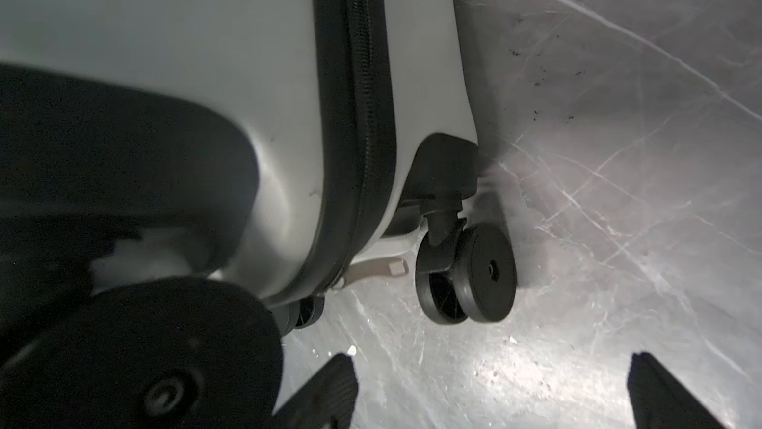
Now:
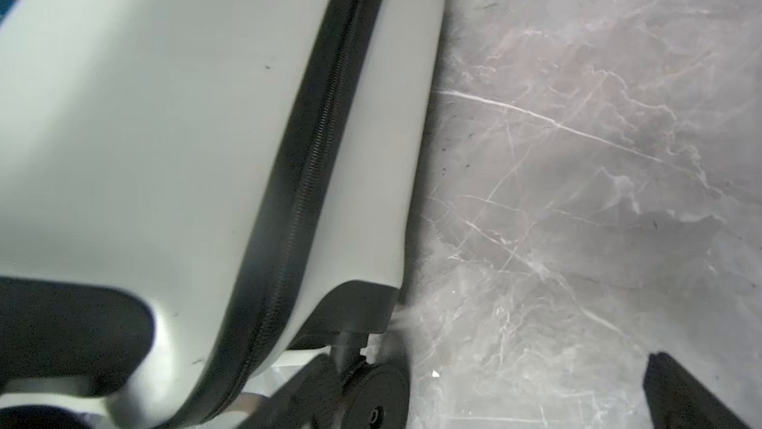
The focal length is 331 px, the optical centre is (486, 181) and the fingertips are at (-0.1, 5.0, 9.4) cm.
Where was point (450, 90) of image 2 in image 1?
out of view
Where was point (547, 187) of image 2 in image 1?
[687, 181]
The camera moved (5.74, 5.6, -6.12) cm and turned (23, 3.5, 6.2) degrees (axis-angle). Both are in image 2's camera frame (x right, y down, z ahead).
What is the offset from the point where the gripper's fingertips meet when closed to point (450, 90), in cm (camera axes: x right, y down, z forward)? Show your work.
Match in image 1: out of view, so can't triangulate
Depth ≈ 31.7 cm
Right of the camera ≈ -3.5 cm
Down from the camera ≈ -8.1 cm
From the fingertips = (right, down, depth) − fingertips = (-3.5, -8.1, 31.7) − (-0.1, 5.0, 9.4) = (-3.4, -13.1, 22.3) cm
Between the fingers? no
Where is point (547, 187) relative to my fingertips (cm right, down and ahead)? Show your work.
Match in image 1: (687, 181)
Lens distortion: small
Without the rotation = (687, 181) rotated by (-23, -3.5, -6.2) degrees = (679, 296)
Parallax in x = 679 − 547 = 132 px
Pixels from centre = 679 − 486 = 193 px
Depth = (focal length × move right − pixels from centre × move ahead) / parallax = (331 × 5.74 − 193 × (-6.12)) / 132 = (1899.94 − (-1181.16)) / 132 = 3081.1 / 132 = 23.3 cm
Right of the camera = (x − centre x) × depth / focal length = (547 − 486) × 23.3 / 331 = 4.3 cm
Down from the camera = (y − centre y) × depth / focal length = (187 − 181) × 23.3 / 331 = 0.4 cm
From the fingertips = (right, down, depth) − fingertips = (4.3, 0.4, 23.3) − (-0.1, 5.0, 9.4) = (4.4, -4.6, 13.9) cm
Between the fingers? no
